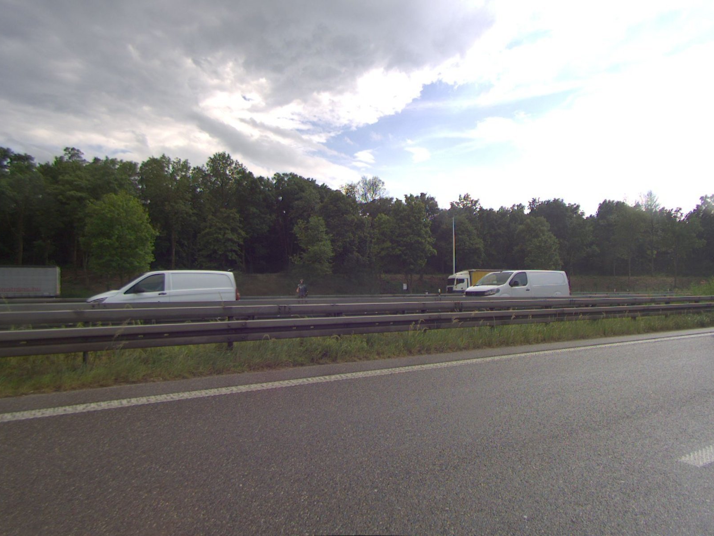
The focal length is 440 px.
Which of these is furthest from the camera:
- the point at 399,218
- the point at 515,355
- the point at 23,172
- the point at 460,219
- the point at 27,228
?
the point at 27,228

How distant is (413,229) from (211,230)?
31354 millimetres

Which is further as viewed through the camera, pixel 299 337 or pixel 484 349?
pixel 484 349

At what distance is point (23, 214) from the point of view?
66281 millimetres

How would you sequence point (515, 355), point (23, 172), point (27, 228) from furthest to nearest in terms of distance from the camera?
point (27, 228), point (23, 172), point (515, 355)

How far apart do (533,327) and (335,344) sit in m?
5.11

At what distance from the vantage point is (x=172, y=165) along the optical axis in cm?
6303

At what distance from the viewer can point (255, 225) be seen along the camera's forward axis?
219 ft

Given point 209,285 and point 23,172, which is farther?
point 23,172

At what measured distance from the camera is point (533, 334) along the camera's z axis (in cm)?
990

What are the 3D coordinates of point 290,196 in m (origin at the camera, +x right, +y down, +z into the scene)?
(-10.64, -11.06, 71.15)

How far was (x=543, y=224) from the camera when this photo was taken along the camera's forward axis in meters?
75.4

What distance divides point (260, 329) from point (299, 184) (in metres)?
67.3

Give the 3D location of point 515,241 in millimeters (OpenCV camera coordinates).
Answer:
(28542, -4551, 78942)

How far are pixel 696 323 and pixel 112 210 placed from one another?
114 feet

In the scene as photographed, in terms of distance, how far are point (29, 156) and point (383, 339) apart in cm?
7226

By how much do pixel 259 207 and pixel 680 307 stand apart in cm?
6082

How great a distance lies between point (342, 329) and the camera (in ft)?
25.9

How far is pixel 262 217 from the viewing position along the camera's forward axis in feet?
243

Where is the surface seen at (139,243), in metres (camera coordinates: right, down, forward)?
(-16.44, -1.81, 33.45)

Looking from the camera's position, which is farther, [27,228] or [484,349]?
[27,228]

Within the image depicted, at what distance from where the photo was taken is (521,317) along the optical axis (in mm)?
10250

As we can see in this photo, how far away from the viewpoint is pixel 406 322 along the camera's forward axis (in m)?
8.49
